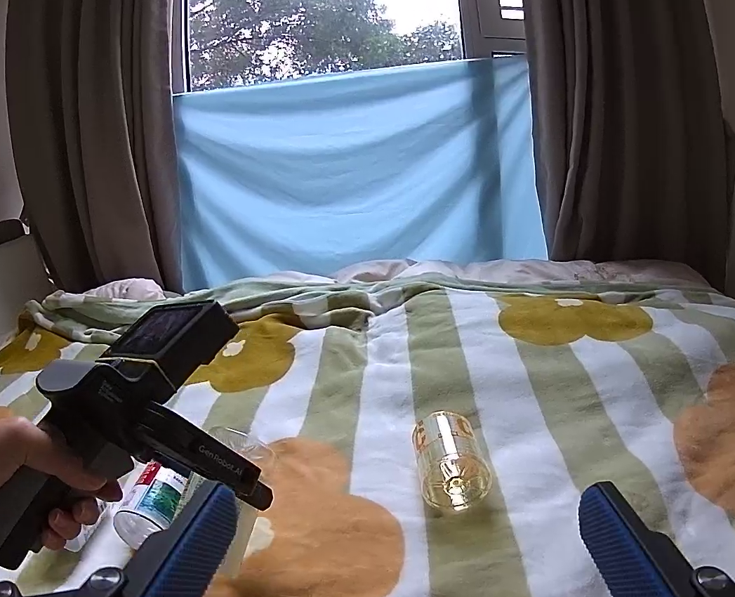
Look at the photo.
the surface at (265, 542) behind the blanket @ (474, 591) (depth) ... 8 cm.
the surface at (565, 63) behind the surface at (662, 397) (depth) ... 49 cm.
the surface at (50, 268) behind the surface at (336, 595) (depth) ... 82 cm.
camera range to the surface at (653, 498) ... 29 cm.
